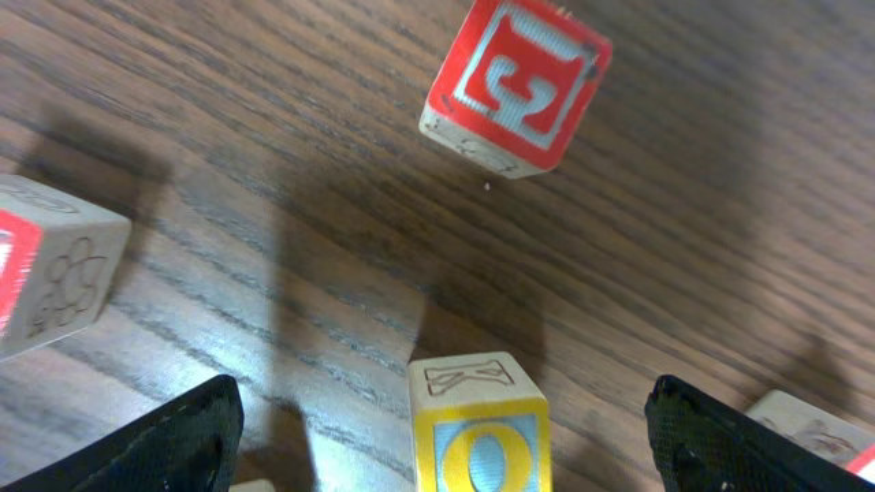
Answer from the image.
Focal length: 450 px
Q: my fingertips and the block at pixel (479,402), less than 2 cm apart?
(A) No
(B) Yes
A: (B) Yes
